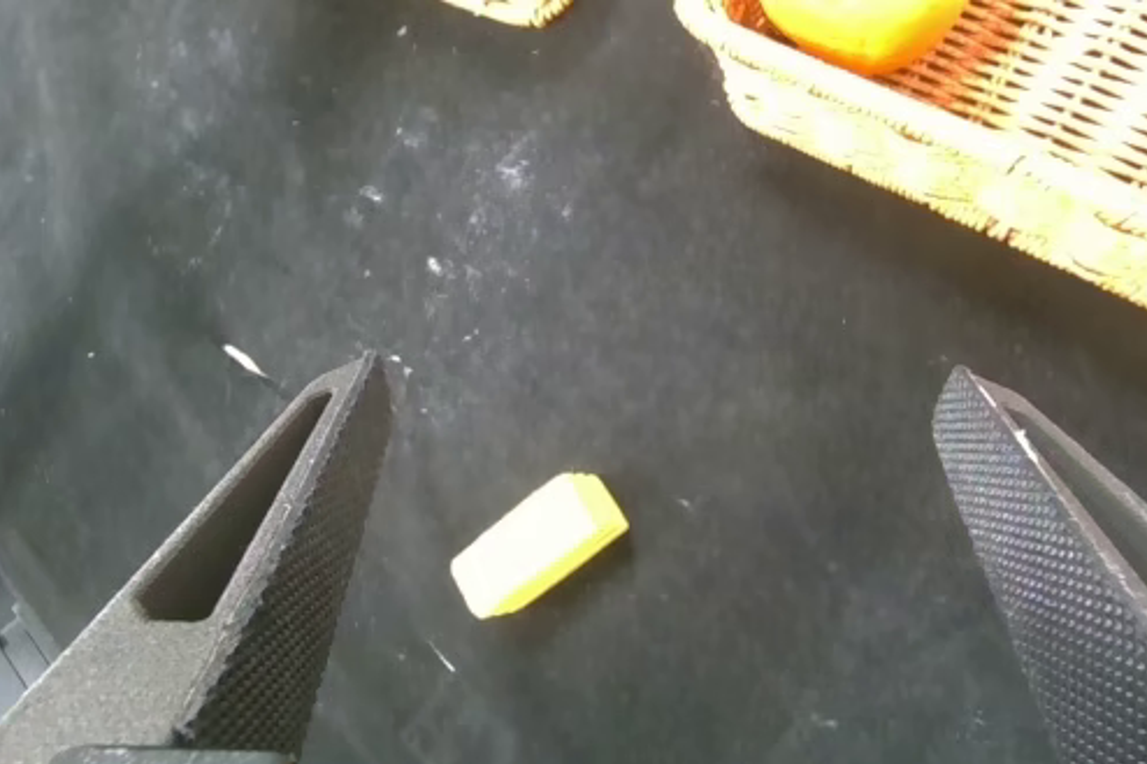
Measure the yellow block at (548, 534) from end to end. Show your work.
Physical size ≈ 7.2 cm
Opposite edges: (465, 598), (608, 490)
Size in pixels = sqrt((608 - 465)^2 + (598 - 490)^2) = 179 px
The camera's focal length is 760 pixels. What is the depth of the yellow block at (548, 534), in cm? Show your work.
Distance from the camera = focal length * physical size / size in pixels = 760 * 7.2 / 179 = 30.6 cm
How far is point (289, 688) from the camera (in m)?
0.086
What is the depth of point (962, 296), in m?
0.270
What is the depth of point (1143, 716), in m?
0.073
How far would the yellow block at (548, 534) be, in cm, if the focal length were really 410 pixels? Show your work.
Distance from the camera = focal length * physical size / size in pixels = 410 * 7.2 / 179 = 16.5 cm
